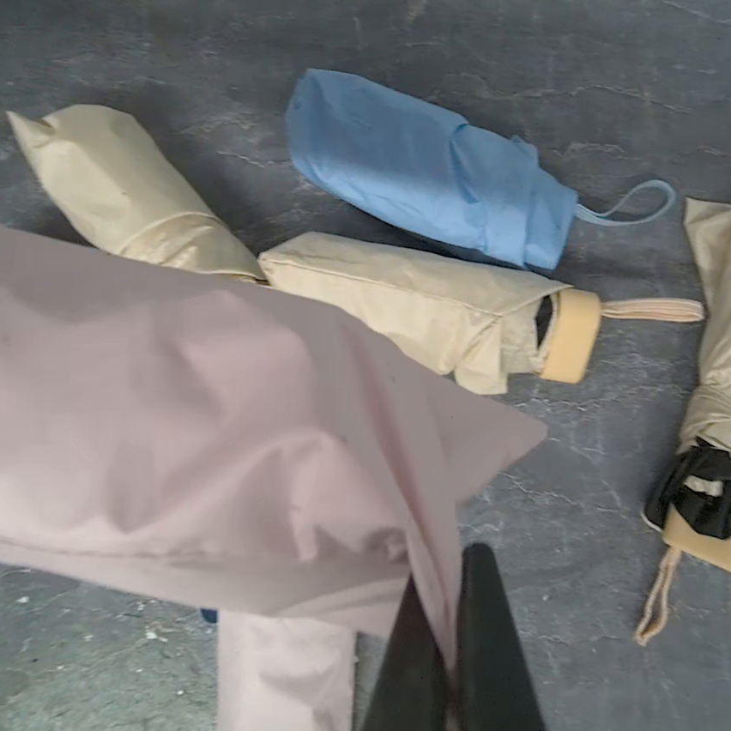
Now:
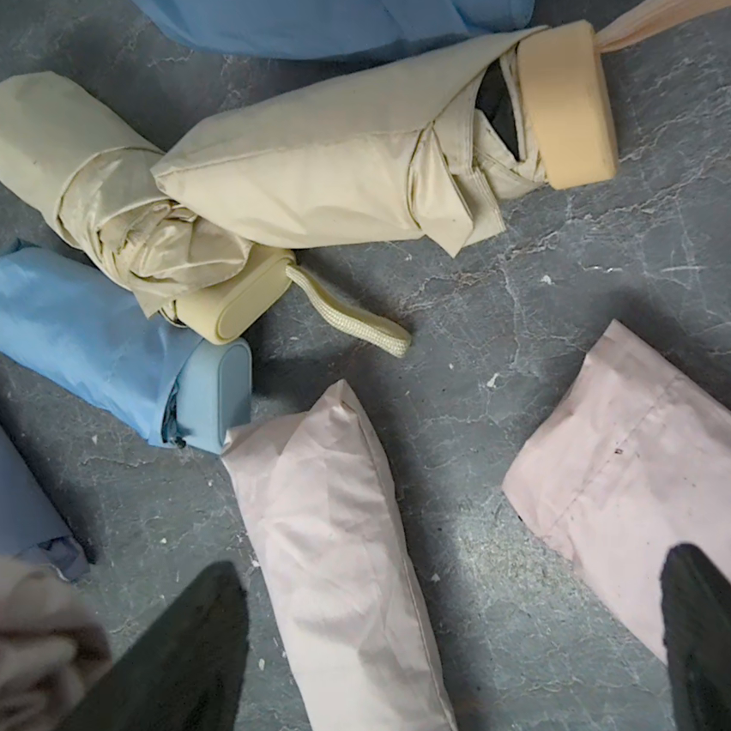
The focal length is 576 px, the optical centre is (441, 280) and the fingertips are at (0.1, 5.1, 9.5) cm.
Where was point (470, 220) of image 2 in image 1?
[497, 380]
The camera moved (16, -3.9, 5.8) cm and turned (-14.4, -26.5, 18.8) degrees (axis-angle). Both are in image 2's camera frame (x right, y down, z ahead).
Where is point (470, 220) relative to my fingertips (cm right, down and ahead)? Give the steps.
Same point in image 1: (497, 380)
Lens distortion: small
Corrected for the turn = (497, 380) rotated by (14.4, 26.5, -18.8) degrees = (807, 162)
Shift in x = 807 - 470 = 337 px
Pixels from centre = 807 - 441 = 366 px
Depth = (focal length * move right - pixels from centre * move ahead) / shift = (576 * 16 - 366 * 5.8) / 337 = (9216 - 2122.8) / 337 = 7093.2 / 337 = 21.0 cm
Right of the camera = (x - centre x) * depth / focal length = (470 - 441) * 21.0 / 576 = 1.1 cm
Down from the camera = (y - centre y) * depth / focal length = (220 - 280) * 21.0 / 576 = -2.2 cm
From the fingertips = (right, down, depth) - fingertips = (1.1, -2.2, 21.0) - (0.1, 5.1, 9.5) = (1.0, -7.3, 11.5) cm
Between the fingers? no
